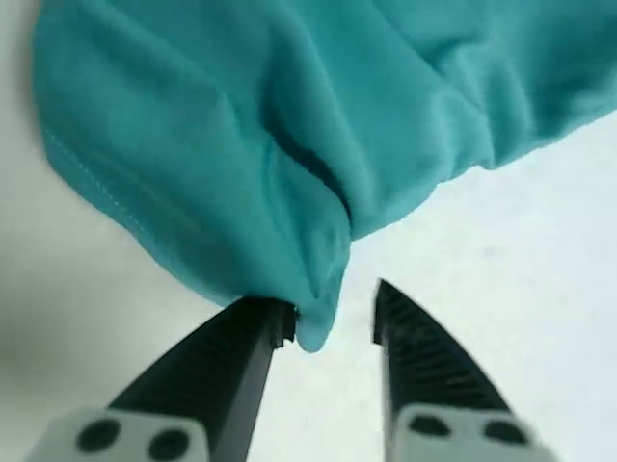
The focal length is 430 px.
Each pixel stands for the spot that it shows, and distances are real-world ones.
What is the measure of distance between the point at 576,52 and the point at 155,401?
165 mm

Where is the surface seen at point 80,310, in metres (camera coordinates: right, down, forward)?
(-0.083, 0.028, 0.153)

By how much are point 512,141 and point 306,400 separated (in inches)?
4.81

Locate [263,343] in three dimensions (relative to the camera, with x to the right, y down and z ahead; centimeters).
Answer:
(-1.4, 2.8, 11.0)

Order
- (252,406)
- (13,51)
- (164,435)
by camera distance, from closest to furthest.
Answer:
(164,435) → (252,406) → (13,51)

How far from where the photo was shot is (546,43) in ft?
0.49

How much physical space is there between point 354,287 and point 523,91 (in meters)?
0.09

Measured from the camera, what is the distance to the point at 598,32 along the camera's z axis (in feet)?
0.48

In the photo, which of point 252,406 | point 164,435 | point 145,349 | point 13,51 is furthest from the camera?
point 145,349

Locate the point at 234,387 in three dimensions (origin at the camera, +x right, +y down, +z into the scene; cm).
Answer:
(-1.7, 3.1, 8.8)

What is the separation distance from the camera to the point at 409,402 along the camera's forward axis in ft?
0.27

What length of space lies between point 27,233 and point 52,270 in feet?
0.05

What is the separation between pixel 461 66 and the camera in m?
0.14

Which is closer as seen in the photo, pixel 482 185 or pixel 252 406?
pixel 252 406

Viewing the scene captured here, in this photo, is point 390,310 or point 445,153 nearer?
point 390,310

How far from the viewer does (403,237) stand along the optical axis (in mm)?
162

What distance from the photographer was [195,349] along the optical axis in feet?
0.33

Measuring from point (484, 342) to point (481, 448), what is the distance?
11.2 cm

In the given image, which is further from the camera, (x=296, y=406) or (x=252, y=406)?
(x=296, y=406)

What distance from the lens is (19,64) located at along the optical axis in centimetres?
13.6

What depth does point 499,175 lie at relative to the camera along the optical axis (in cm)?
16.2

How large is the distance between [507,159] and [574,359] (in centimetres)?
9.0

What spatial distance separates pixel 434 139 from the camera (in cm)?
14.3
